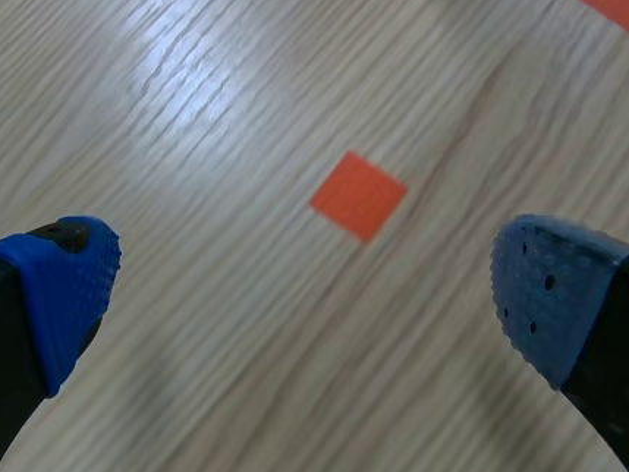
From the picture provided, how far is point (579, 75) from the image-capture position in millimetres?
174

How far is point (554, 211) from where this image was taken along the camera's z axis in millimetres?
165

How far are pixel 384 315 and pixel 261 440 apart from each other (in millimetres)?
46

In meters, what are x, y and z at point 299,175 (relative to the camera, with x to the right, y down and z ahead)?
(-0.004, -0.017, 0.162)

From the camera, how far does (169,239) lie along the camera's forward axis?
0.16 meters

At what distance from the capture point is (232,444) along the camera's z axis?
0.485 ft

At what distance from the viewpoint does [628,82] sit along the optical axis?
0.573ft

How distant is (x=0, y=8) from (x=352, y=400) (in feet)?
0.51

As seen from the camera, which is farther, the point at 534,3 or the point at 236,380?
the point at 534,3

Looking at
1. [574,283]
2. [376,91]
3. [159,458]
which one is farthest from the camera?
[376,91]

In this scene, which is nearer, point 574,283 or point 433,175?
point 574,283

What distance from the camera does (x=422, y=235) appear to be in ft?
0.53

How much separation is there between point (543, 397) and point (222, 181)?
0.336 feet

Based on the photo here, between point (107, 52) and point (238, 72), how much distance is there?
0.04 m

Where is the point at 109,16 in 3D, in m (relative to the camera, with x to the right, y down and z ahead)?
(-0.062, -0.067, 0.168)

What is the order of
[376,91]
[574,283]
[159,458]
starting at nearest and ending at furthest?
1. [574,283]
2. [159,458]
3. [376,91]

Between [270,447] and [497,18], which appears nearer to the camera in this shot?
[270,447]

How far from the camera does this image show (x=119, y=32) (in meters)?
0.17

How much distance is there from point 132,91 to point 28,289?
91mm

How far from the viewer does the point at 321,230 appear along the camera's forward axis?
160 mm

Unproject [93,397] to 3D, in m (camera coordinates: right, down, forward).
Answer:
(-0.058, 0.043, 0.147)

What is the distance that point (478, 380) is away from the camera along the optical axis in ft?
0.51

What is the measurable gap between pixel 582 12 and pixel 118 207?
0.15 metres
